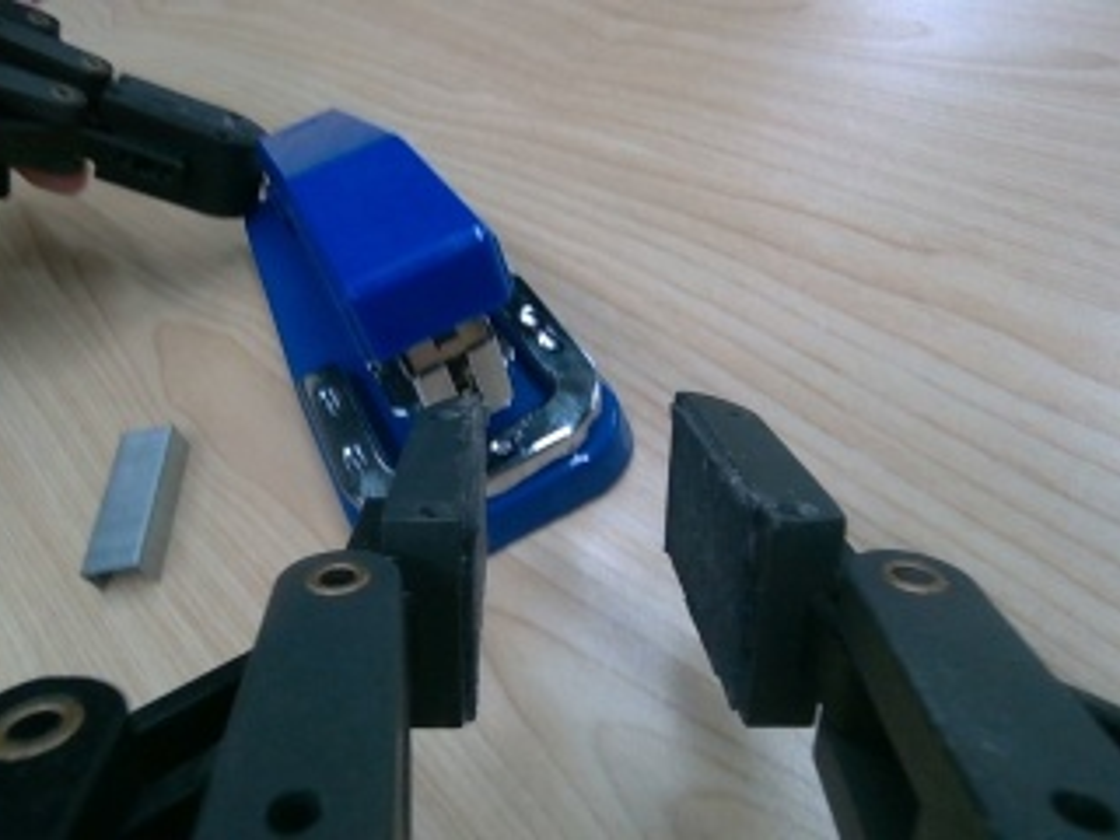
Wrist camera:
> If this photo were printed across a two-page spread, which page would the grey staple strip be on, right or left?
left
> Treated as a south-up map, would the blue stapler lie to the north of the grey staple strip?
no
> With left and right reversed by mistake, which of the blue stapler or the grey staple strip would be picked as 'the one on the left'?
the blue stapler
